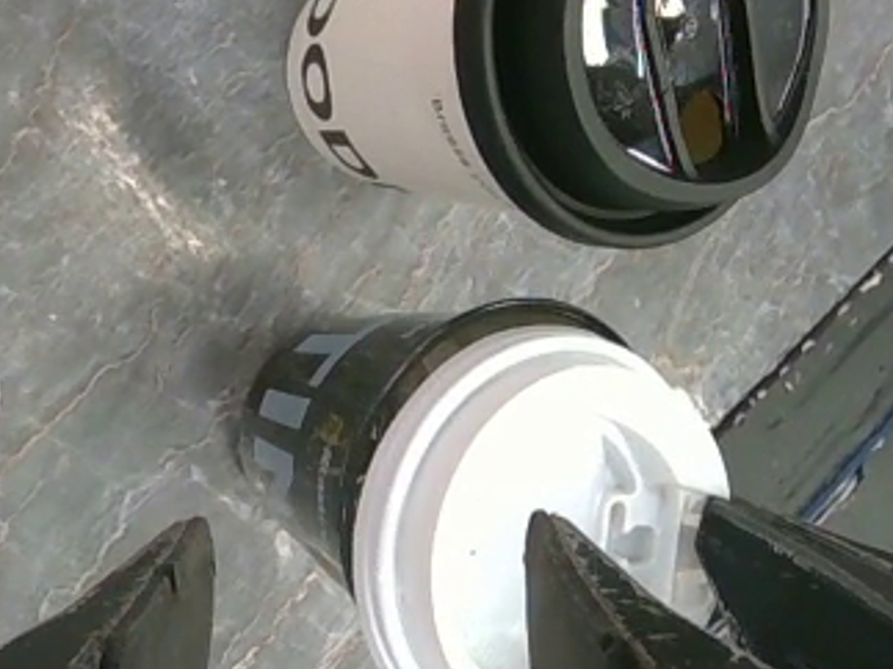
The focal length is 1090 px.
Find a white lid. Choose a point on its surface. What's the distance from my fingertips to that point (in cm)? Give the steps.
Where the fingertips would meet: pixel (365, 537), depth ≈ 14.9 cm
White lid: pixel (543, 418), depth ≈ 21.5 cm
Ahead = object depth - fingertip depth = 21.5 - 14.9 = 6.6 cm
Right of the fingertips ≈ 3.4 cm
Down from the fingertips ≈ -1.5 cm
Total distance = √(ahead² + right² + down²) = √(6.6² + 3.4² + (-1.5)²) = 7.6 cm
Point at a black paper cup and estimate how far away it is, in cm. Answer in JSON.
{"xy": [579, 45], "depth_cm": 19.3}
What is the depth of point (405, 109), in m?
0.24
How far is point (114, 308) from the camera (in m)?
0.29
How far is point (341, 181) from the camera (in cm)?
31.3
